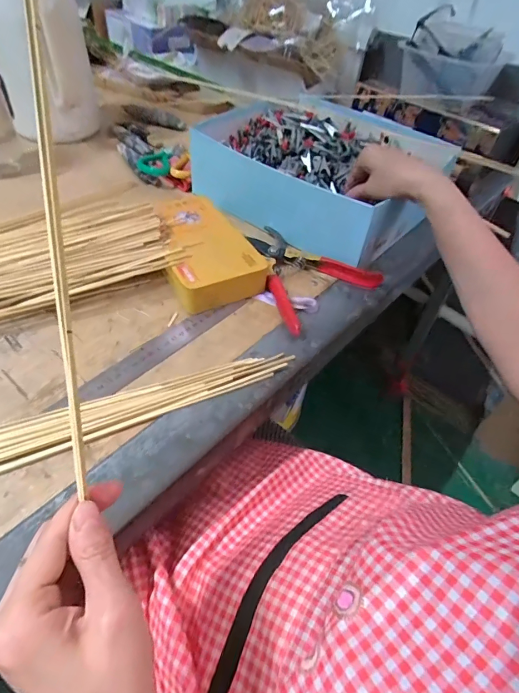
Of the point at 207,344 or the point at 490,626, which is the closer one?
the point at 490,626

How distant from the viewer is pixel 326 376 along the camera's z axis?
1202 millimetres

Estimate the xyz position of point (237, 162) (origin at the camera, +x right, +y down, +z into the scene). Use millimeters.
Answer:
(-29, -241, 524)

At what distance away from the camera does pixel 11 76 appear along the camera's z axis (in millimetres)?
630

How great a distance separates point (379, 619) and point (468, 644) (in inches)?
1.66

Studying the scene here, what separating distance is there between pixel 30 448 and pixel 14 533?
0.218ft

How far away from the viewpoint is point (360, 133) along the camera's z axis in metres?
0.65

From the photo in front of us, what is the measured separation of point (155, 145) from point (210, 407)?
0.59 meters

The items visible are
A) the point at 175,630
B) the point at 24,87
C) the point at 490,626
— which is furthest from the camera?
the point at 24,87

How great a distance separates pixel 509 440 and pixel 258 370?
3.319 feet

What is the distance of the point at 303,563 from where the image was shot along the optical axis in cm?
31.4

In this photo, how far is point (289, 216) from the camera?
527 mm

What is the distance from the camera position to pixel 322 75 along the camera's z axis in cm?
85.1

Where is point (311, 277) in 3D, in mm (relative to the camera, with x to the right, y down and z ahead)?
(67, -88, 513)

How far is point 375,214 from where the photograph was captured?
0.46 metres

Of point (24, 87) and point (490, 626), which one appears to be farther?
point (24, 87)

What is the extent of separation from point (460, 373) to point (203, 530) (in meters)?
1.00

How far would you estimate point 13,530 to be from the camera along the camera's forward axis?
0.958 feet

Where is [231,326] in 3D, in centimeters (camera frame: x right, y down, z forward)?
(-3.1, -2.2, 44.3)

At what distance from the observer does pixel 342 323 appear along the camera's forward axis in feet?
1.54

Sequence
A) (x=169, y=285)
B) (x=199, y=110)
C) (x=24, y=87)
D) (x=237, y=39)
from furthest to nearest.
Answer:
(x=199, y=110) > (x=237, y=39) > (x=24, y=87) > (x=169, y=285)

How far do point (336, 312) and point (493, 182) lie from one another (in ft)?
1.52

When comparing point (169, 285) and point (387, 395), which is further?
point (387, 395)
